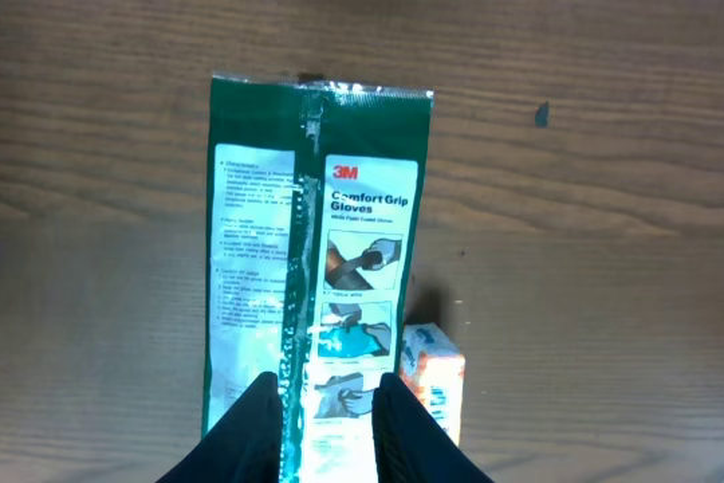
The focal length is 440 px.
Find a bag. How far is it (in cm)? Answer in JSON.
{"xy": [318, 142], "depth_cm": 27.7}
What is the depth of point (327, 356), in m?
0.294
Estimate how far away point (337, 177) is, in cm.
27.9
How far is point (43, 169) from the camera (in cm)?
27.6
